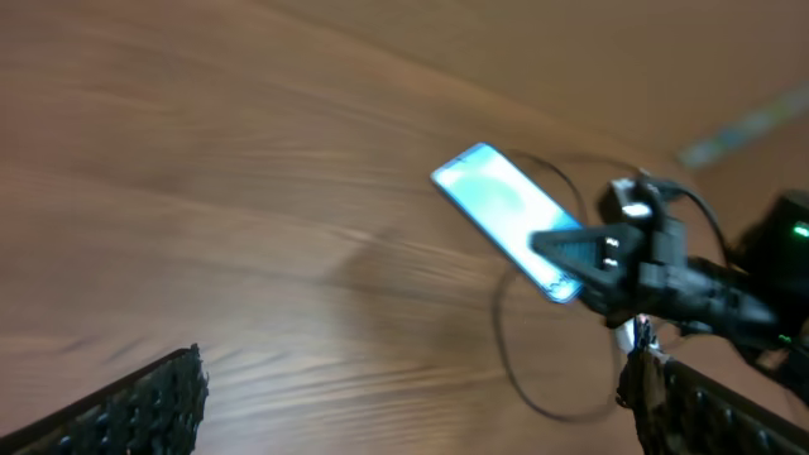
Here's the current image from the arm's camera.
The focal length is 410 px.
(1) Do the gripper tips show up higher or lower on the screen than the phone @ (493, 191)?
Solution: Lower.
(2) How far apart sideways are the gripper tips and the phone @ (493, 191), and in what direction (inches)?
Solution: 3 inches to the right.
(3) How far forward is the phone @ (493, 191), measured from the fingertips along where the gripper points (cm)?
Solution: Roughly 28 centimetres.
